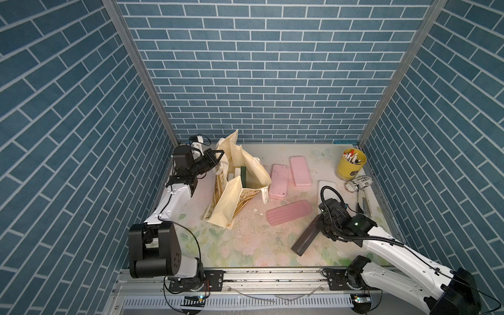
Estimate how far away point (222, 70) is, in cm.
91.4
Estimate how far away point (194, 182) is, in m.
0.65
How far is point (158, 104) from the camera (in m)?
1.02
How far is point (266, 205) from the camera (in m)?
0.96
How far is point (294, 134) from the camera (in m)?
1.23
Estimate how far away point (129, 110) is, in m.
0.83
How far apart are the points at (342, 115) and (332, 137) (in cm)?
17.9
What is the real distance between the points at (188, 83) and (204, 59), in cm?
15.4
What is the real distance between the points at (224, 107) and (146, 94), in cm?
38.2
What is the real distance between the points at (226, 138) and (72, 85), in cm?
50.4
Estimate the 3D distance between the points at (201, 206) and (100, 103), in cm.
57.9
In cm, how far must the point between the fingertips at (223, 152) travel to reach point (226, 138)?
5.9
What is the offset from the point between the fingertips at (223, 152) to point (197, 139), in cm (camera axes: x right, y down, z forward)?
-9.4, -4.9, -6.0
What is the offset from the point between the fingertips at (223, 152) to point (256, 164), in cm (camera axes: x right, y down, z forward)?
14.1, 5.1, -2.7
